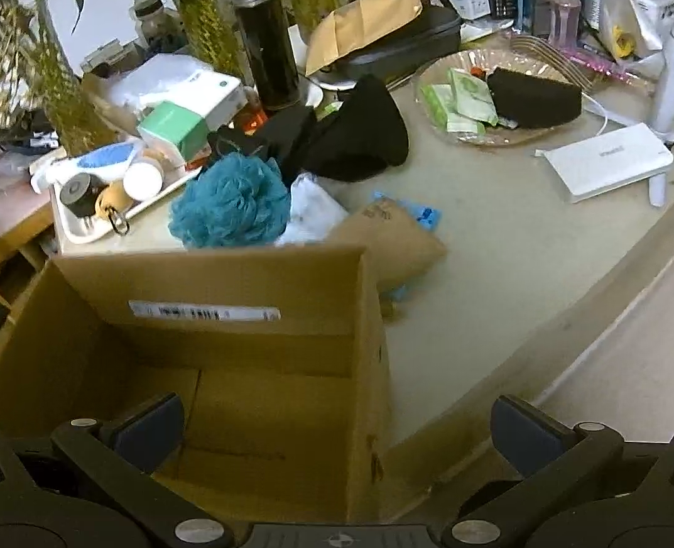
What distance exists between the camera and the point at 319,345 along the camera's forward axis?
362 mm

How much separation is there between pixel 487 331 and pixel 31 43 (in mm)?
708

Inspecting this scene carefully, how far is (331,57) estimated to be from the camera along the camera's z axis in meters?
0.631

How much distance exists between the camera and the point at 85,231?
23.76 inches

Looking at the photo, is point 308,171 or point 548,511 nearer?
point 548,511

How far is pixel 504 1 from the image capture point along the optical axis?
0.740 meters

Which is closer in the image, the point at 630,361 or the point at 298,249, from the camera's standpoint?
the point at 298,249

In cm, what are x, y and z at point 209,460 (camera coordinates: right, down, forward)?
(-11.3, 16.4, 38.3)

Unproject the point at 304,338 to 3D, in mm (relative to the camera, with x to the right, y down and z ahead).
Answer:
(-25, 49, 356)

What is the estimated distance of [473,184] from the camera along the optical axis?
543 mm

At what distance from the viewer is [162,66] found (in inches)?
27.20

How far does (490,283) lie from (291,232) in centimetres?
21.0

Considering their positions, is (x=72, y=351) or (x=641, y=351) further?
(x=641, y=351)

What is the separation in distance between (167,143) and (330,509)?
0.481 m

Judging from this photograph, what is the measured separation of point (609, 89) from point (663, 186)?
226mm

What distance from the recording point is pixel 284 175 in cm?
56.5

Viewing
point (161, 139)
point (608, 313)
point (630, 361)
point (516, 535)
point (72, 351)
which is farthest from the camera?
point (630, 361)

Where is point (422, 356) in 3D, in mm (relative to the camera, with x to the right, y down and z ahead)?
(79, 75, 426)

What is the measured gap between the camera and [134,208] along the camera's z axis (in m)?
0.587

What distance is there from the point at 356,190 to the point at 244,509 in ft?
1.247

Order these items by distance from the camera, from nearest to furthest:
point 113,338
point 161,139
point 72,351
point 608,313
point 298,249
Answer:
1. point 298,249
2. point 72,351
3. point 113,338
4. point 608,313
5. point 161,139

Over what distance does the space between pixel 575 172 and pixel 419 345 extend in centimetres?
28.3

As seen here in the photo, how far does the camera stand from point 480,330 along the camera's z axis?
1.413ft
